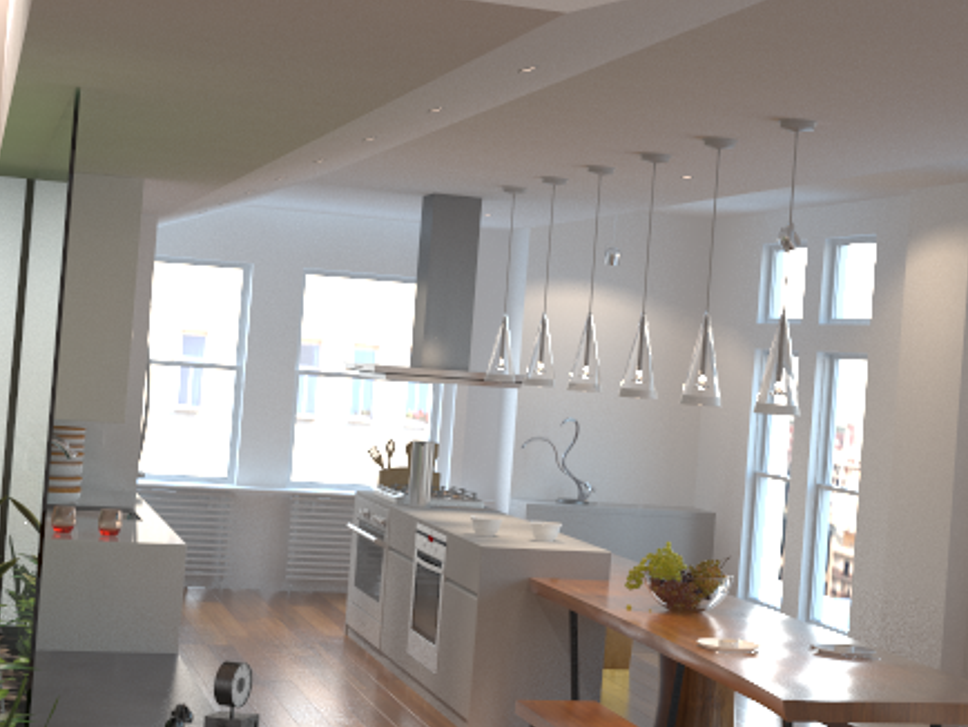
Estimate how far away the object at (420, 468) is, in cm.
1049.0
